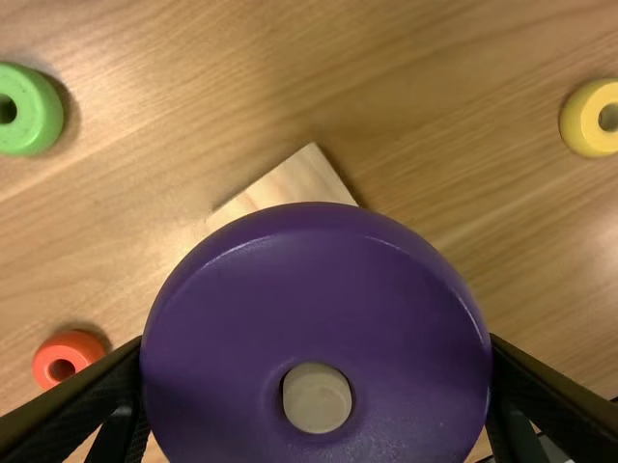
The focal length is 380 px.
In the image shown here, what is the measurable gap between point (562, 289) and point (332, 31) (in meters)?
0.25

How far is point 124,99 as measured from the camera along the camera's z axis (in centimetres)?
23.4

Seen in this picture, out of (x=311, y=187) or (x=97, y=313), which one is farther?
(x=97, y=313)

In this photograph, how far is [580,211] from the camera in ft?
0.88

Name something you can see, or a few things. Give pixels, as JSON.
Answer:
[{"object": "smooth purple ring", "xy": [319, 290]}]

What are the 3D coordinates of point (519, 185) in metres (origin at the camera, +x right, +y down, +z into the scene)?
(0.145, -0.031, 0.263)

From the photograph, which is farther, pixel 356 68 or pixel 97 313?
pixel 97 313

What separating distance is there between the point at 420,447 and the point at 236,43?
0.23m

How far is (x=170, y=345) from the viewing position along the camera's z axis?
69mm

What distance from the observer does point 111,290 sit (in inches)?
10.12

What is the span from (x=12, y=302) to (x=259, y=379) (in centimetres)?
26.8

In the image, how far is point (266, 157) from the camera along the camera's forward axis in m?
0.25

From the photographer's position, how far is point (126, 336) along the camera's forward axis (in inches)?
10.41

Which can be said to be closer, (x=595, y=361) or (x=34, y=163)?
(x=34, y=163)

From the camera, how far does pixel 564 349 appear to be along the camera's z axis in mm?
291

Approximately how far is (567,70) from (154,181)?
28.3 cm

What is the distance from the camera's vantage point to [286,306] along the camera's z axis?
6.7 cm

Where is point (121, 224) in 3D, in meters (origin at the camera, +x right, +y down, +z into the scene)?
(-0.126, -0.004, 0.249)
